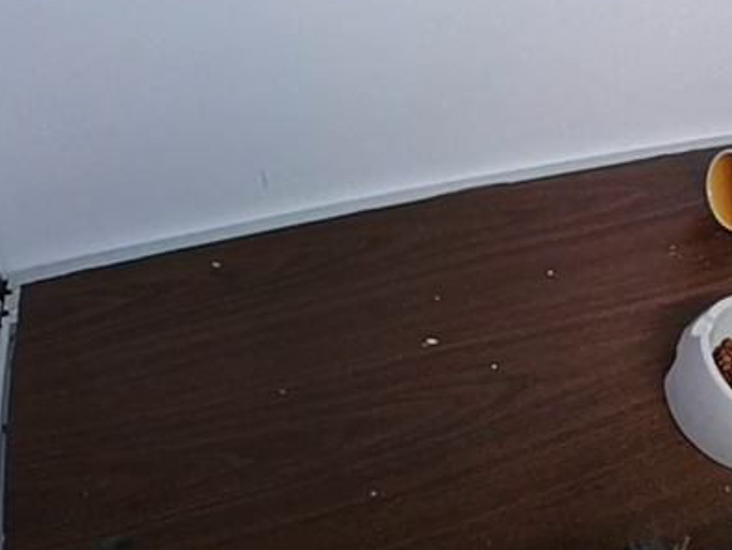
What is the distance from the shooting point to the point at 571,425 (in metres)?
0.448

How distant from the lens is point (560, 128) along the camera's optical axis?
2.173 ft

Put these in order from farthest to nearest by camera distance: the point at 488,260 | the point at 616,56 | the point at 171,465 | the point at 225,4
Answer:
1. the point at 616,56
2. the point at 488,260
3. the point at 225,4
4. the point at 171,465

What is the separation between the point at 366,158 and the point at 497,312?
20.8 cm

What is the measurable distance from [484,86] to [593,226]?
181 millimetres

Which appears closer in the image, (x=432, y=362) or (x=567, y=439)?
(x=567, y=439)

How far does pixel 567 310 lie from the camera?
1.731ft

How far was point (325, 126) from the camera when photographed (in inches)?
22.93

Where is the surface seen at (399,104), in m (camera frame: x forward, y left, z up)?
(0.588, -0.032, 0.165)

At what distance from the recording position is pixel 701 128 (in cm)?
72.8

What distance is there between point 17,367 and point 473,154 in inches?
19.75

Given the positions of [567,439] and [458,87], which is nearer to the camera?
[567,439]

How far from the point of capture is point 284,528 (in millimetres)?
397

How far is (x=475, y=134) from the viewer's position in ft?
2.094

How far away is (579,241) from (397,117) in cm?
21.7

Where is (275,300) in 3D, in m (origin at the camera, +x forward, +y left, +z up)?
(0.542, 0.079, -0.023)

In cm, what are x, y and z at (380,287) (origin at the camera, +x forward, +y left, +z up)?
(55.1, -1.3, -1.1)

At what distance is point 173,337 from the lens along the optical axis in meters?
0.514

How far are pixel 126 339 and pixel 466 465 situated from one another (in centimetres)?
30.2

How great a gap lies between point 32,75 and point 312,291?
31.2 centimetres

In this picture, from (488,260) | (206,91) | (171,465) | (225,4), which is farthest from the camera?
(488,260)

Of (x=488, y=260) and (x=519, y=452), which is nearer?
(x=519, y=452)

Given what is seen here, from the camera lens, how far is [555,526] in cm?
39.2
